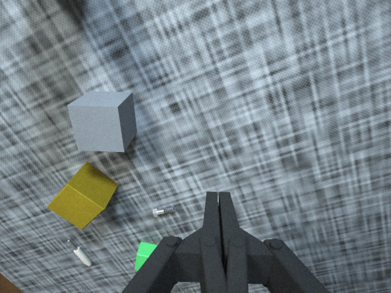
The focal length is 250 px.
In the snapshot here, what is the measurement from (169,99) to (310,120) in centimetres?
12.7

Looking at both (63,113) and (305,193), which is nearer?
(63,113)

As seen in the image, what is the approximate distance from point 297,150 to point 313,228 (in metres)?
0.11

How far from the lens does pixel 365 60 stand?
0.20 meters

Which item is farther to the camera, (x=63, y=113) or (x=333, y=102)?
(x=63, y=113)

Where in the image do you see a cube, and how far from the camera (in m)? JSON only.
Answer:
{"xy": [103, 120], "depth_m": 0.192}

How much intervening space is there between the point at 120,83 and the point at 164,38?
0.179ft

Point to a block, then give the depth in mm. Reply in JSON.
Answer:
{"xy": [83, 195], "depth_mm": 228}

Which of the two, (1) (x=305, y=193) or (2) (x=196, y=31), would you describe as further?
(1) (x=305, y=193)

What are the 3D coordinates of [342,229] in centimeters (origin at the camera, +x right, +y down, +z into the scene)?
(16.5, 9.3, 28.0)

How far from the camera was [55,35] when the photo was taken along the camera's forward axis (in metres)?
0.20

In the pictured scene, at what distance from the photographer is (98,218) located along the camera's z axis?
0.975ft

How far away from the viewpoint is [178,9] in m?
0.19

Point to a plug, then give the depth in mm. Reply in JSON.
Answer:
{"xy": [80, 253], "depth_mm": 319}

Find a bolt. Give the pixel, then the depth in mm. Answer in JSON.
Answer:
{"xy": [162, 210], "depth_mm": 275}

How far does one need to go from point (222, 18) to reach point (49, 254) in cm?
35.5

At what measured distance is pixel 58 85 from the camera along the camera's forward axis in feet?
0.73

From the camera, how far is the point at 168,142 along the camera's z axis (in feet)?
0.79

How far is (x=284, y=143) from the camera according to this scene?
23.4 cm

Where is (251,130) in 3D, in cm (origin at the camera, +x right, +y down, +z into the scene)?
(5.2, -1.5, 23.0)

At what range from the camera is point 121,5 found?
0.619 ft
